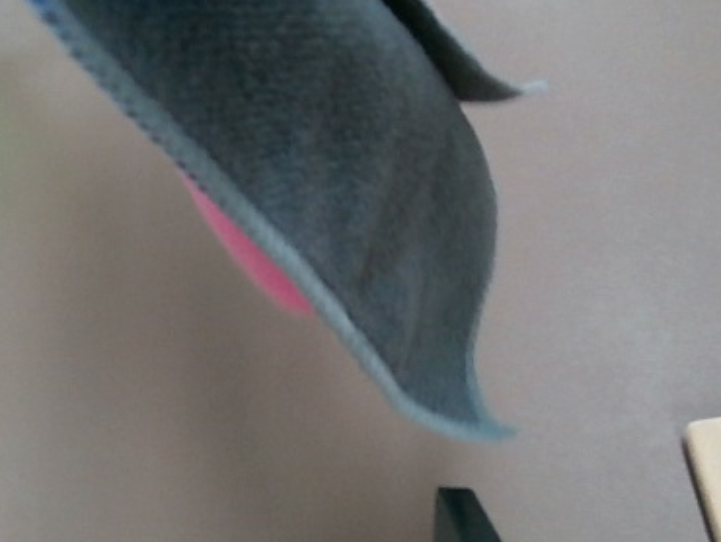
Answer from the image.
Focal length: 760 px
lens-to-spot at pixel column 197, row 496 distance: 18.3 inches
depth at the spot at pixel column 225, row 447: 18.7 inches
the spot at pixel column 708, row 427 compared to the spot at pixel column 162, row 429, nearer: the spot at pixel column 708, row 427
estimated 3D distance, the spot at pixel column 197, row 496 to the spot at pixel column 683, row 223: 13.2 inches
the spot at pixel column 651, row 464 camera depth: 16.4 inches
